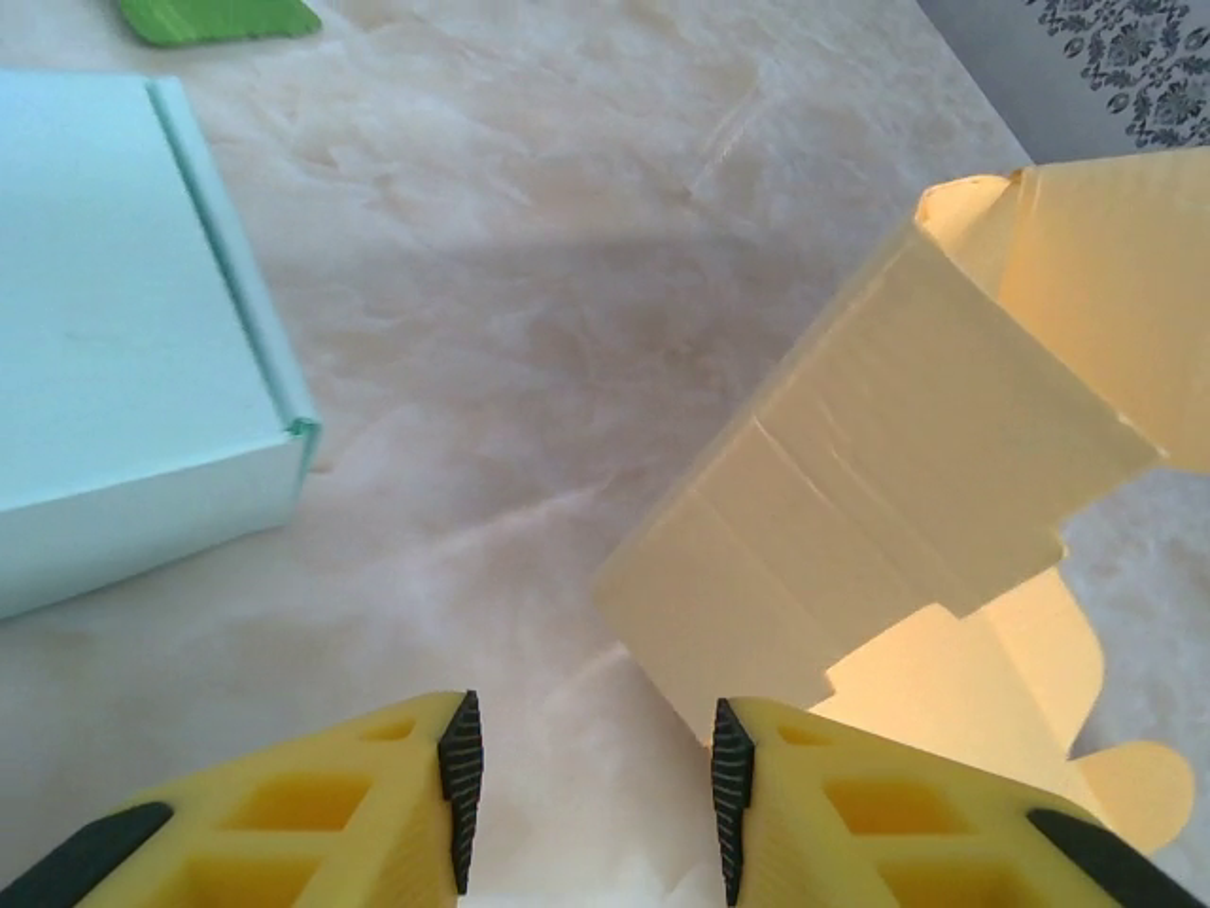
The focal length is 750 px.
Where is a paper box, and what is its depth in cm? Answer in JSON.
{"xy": [161, 426], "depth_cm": 13.8}
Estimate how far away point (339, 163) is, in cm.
24.2
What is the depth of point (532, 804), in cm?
17.9
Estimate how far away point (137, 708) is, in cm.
15.2
